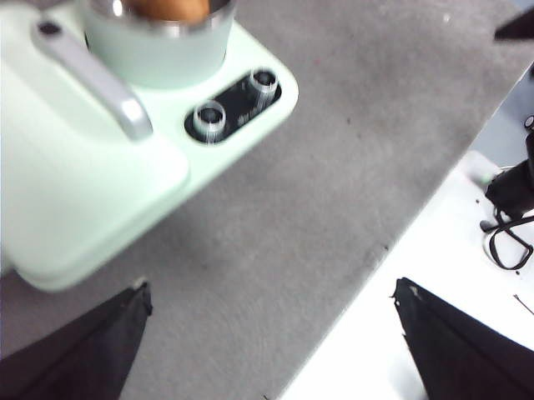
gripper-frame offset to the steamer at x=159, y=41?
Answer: 103 millimetres to the left, 85 millimetres up, 265 millimetres forward
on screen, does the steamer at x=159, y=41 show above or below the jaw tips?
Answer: above
